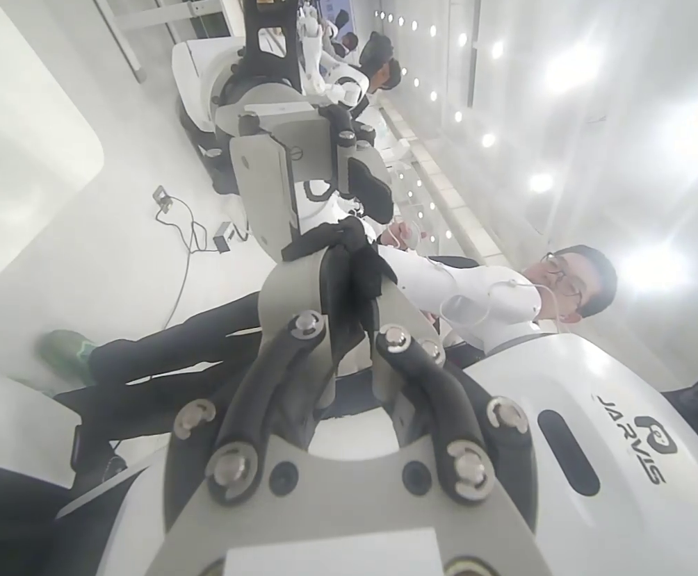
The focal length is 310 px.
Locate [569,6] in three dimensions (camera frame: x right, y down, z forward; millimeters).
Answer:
(2609, -3330, 3248)

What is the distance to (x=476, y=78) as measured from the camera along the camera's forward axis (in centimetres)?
487.1

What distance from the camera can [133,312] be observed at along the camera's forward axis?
4.570 feet

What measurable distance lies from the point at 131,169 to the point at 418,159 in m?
5.832

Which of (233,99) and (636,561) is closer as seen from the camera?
(233,99)

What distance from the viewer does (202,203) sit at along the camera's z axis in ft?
6.764

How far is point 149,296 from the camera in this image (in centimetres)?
149.6

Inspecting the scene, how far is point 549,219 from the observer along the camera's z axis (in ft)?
14.650

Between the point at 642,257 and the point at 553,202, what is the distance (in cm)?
130.1

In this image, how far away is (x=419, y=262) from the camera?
1.678 feet

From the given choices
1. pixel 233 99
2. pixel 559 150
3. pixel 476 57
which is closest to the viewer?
pixel 233 99

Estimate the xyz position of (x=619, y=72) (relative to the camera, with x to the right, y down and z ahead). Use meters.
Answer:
(2.952, -2.353, 3.052)

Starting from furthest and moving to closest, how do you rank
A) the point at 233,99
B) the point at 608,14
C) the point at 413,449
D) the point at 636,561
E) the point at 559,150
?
the point at 559,150
the point at 608,14
the point at 636,561
the point at 233,99
the point at 413,449

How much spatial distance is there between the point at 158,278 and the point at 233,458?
1770 millimetres

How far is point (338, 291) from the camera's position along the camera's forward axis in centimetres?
12.1

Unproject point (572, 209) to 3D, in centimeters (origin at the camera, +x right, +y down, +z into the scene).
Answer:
(309.1, -110.3, 408.6)

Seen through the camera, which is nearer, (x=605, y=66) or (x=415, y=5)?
(x=605, y=66)

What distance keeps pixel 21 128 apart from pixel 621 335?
16.750ft

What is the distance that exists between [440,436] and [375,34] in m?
2.463

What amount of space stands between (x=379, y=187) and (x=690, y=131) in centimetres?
442.8

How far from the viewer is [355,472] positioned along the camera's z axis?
2.48 inches

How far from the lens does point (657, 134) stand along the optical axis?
2.968 meters

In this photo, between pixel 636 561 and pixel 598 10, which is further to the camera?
pixel 598 10
